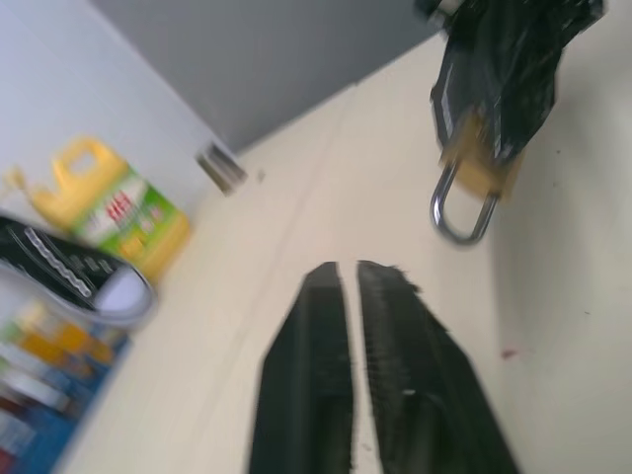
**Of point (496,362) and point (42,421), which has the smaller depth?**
Point (496,362).

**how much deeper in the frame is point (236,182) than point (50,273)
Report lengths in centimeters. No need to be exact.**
Something like 16cm.

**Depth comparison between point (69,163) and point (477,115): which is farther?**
My answer is point (69,163).

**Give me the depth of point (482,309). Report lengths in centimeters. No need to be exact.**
Roughly 19cm from the viewpoint.

